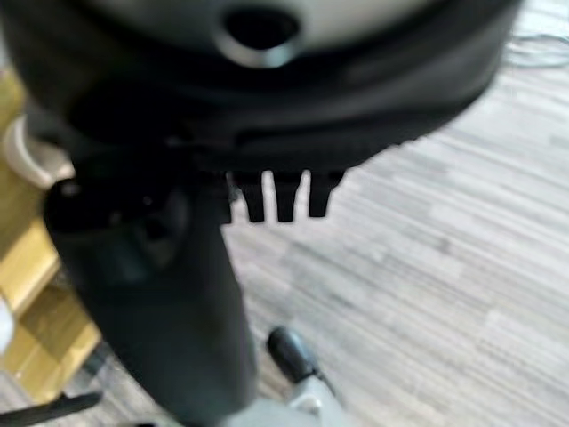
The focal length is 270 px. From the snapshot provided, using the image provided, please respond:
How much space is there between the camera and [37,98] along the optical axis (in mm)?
46

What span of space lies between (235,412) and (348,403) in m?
0.477

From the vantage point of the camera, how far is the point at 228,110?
46 millimetres

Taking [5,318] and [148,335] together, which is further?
[5,318]

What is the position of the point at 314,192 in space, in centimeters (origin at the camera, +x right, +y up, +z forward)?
(1.6, 1.6, 14.7)

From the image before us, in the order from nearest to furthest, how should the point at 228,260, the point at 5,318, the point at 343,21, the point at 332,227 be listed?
1. the point at 343,21
2. the point at 228,260
3. the point at 5,318
4. the point at 332,227

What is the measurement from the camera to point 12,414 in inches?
14.55

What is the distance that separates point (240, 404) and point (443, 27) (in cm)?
9.6

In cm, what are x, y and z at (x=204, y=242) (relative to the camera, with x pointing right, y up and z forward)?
(-1.7, -0.4, 5.7)

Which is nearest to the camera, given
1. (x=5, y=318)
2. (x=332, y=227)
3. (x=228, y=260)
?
(x=228, y=260)

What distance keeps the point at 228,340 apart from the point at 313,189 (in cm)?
9.4

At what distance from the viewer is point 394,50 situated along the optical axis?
42 millimetres

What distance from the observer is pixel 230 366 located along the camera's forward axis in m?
0.070

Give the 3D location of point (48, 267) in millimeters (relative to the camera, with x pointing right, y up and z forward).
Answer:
(-280, -53, 318)

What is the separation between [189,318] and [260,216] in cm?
12.1

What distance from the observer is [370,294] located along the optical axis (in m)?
0.517

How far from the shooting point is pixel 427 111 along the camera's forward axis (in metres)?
0.049

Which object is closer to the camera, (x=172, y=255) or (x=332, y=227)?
(x=172, y=255)

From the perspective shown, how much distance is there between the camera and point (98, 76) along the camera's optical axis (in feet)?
0.138

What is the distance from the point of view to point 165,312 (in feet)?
0.181

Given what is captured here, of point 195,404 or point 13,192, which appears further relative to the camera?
point 13,192

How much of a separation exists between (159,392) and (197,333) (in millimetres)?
21
